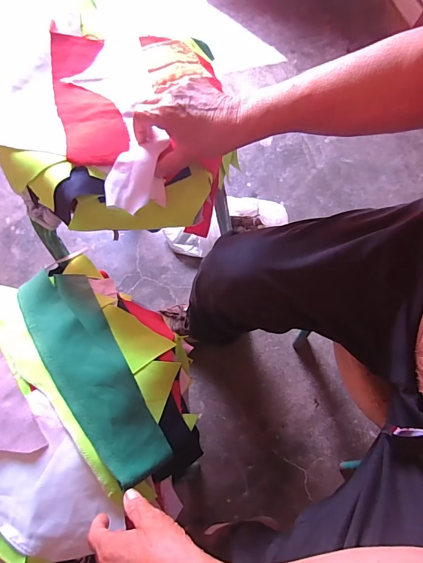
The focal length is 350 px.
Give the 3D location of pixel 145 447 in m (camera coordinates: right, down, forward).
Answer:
(-0.079, 0.204, 0.392)

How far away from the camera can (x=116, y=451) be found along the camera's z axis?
38.0 centimetres

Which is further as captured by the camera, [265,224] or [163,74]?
[265,224]

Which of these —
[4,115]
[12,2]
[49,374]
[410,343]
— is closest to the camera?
[410,343]

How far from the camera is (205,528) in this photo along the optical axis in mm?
574

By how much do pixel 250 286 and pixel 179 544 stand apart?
255mm

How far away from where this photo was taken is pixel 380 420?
43.5 cm

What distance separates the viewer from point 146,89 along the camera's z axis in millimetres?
489

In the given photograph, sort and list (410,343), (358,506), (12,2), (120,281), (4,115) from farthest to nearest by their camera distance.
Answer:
1. (12,2)
2. (120,281)
3. (4,115)
4. (410,343)
5. (358,506)

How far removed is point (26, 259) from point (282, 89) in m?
0.754

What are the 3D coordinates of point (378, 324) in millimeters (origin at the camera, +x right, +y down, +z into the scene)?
(183, 52, 372)

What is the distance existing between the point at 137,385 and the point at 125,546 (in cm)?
18.8

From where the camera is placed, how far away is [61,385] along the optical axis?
1.339 feet

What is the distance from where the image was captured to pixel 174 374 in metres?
0.451

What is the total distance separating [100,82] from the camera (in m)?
0.492

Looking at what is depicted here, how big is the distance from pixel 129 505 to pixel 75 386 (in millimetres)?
157

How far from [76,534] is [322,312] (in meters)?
0.372

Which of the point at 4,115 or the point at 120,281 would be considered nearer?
the point at 4,115

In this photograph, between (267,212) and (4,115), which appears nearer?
(4,115)

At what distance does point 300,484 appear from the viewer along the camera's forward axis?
25.01 inches

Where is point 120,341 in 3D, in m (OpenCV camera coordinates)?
(-0.120, 0.086, 0.453)

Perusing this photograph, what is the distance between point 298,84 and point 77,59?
0.309 m

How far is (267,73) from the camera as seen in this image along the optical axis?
1.178m
